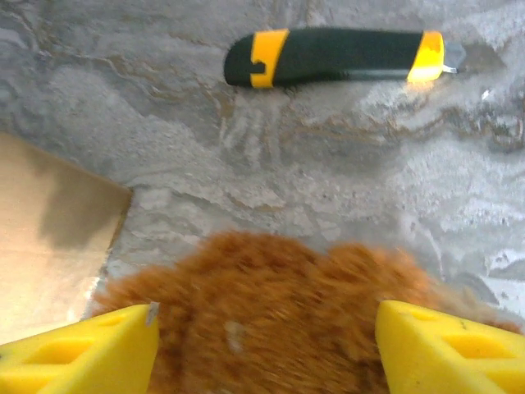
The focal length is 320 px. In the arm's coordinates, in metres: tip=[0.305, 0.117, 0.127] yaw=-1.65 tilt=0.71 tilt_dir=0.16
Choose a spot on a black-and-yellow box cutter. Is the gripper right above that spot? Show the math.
Black-and-yellow box cutter: pixel (271, 57)
Where the gripper would land: (302, 295)
Offset right in the image ≈ -0.011 m
Offset up in the image ≈ 0.154 m
Image right, in the arm's axes = (cos(yaw), sin(yaw)) = (cos(-1.65), sin(-1.65)) = (-0.079, -0.997)
Image up, in the arm's axes = (-sin(yaw), cos(yaw)) = (0.997, -0.079)
Move = offset right · image right + offset up · image up = -0.011 · (-0.079, -0.997) + 0.154 · (0.997, -0.079) = (0.154, -0.001) m
Target = tip + move = (0.305, 0.117) + (0.154, -0.001) = (0.459, 0.116) m
Length of the move = √(0.154² + (-0.001)²) = 0.154 m
Lined up (within 0.02 m)? 0.154 ≥ 0.02, so no
